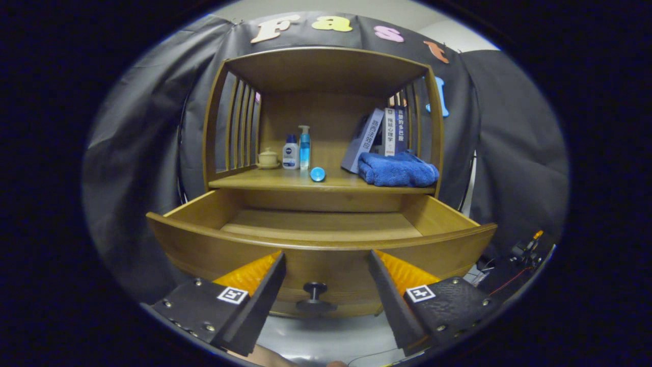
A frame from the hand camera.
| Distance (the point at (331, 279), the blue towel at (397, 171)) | 10.8 inches |
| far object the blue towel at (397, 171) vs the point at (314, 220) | the point at (314, 220) |
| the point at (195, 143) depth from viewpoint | 21.4 inches |
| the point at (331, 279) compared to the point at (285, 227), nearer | the point at (331, 279) |
